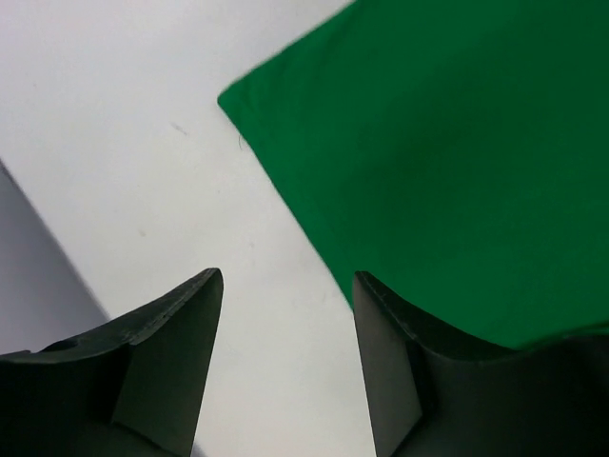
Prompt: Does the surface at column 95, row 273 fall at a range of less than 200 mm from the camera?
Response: no

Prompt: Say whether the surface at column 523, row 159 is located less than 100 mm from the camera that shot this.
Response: no

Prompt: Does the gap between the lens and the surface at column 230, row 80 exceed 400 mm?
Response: no

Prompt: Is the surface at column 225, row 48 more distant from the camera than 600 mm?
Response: no

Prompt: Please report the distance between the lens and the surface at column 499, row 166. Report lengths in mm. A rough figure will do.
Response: 255 mm

